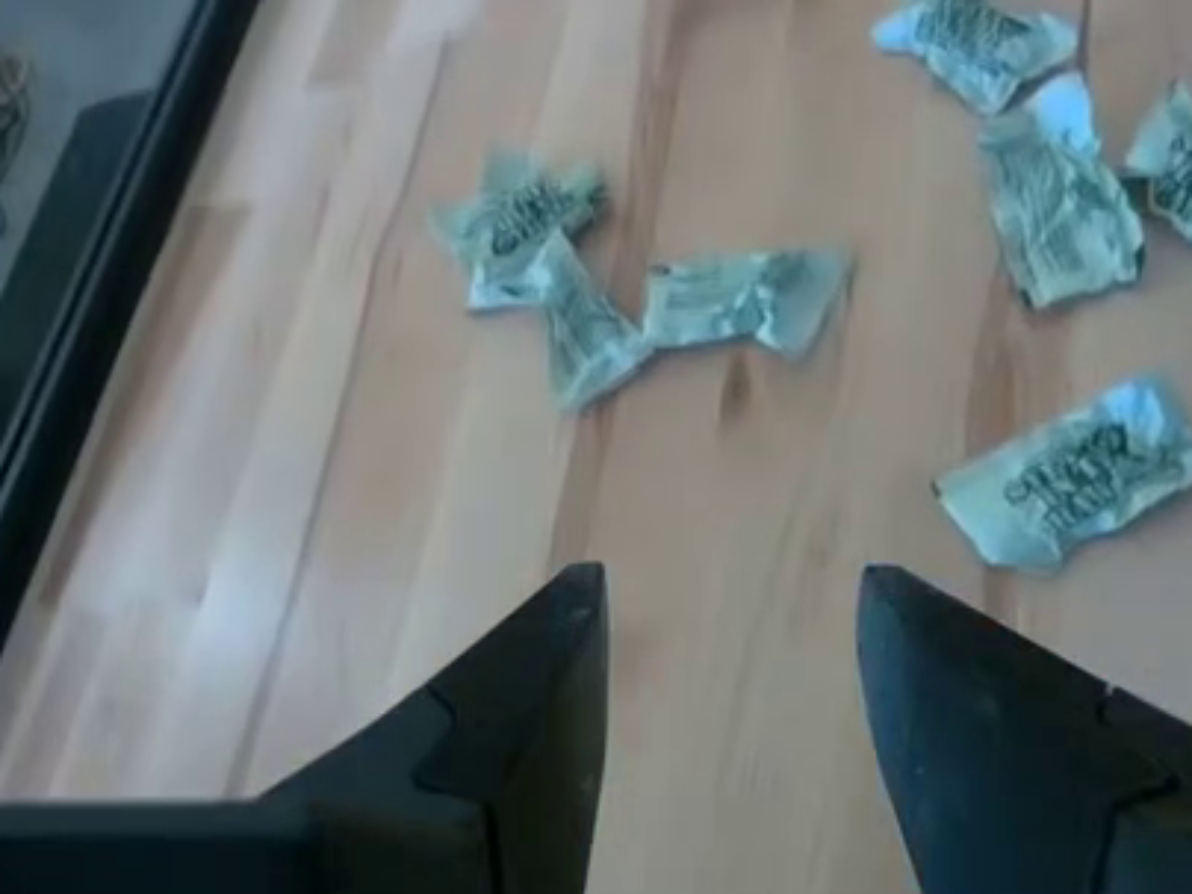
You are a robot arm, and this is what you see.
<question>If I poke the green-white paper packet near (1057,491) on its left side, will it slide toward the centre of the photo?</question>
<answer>No</answer>
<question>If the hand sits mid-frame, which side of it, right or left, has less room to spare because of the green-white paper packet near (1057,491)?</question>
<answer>Right</answer>
